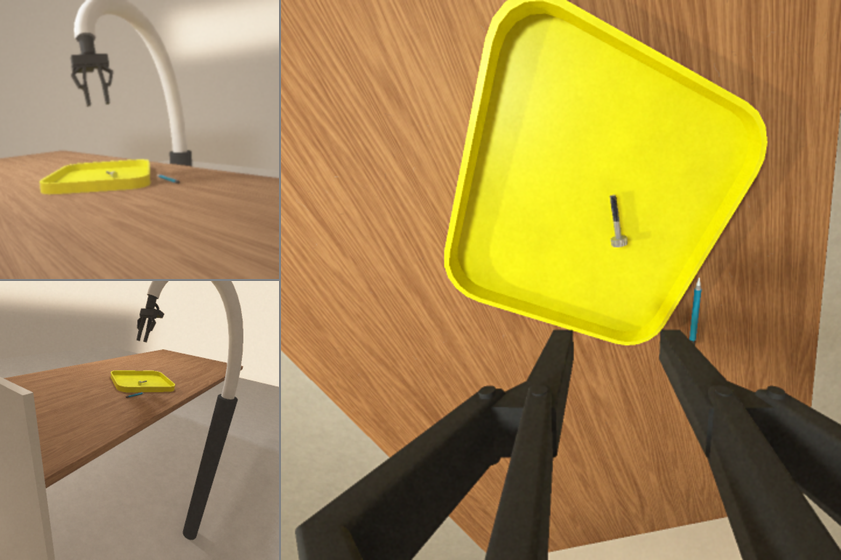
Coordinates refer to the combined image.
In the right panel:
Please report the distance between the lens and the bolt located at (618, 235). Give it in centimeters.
approximately 30.4 cm

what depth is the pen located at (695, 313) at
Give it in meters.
approximately 0.350 m

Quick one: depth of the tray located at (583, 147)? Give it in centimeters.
approximately 28.1 cm

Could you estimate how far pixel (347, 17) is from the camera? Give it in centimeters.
approximately 25.8 cm

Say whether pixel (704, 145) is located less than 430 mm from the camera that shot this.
yes

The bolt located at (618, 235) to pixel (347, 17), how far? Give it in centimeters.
approximately 30.3 cm

